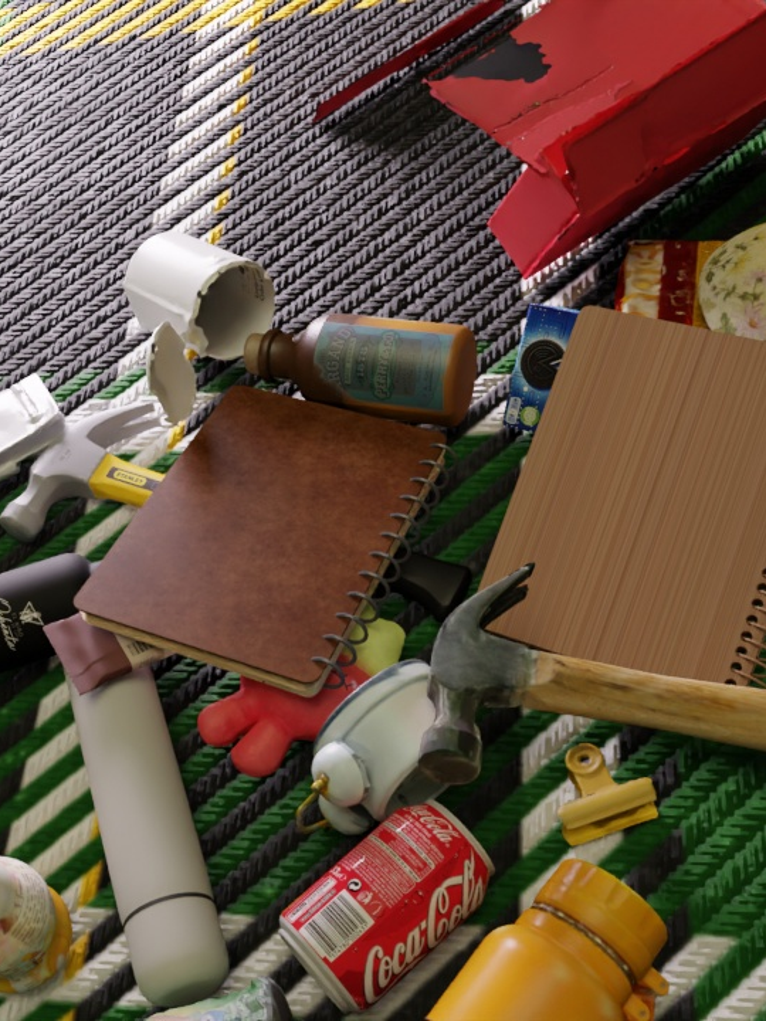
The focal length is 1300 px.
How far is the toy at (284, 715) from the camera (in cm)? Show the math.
Edge pixels: (232, 763), (398, 624)
Actual size across the line of sight ≈ 12.9 cm
Size in pixels = √((398 - 232)² + (763 - 624)²) = 217 px
Depth = focal length · actual size / size in pixels = 1300 · 12.9 / 217 = 77.3 cm
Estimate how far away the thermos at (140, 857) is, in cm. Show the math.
Edge pixels: (109, 682), (189, 1004)
Actual size across the line of sight ≈ 19.0 cm
Size in pixels = √((189 - 109)² + (1004 - 682)²) = 332 px
Depth = focal length · actual size / size in pixels = 1300 · 19.0 / 332 = 74.4 cm
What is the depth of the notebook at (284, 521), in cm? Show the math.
Edge pixels: (330, 405), (195, 659)
Actual size across the line of sight ≈ 17.9 cm
Size in pixels = √((330 - 195)² + (659 - 405)²) = 288 px
Depth = focal length · actual size / size in pixels = 1300 · 17.9 / 288 = 80.8 cm
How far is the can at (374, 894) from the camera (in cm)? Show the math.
Edge pixels: (308, 974), (467, 829)
Actual size across the line of sight ≈ 11.1 cm
Size in pixels = √((467 - 308)² + (974 - 829)²) = 215 px
Depth = focal length · actual size / size in pixels = 1300 · 11.1 / 215 = 67.1 cm
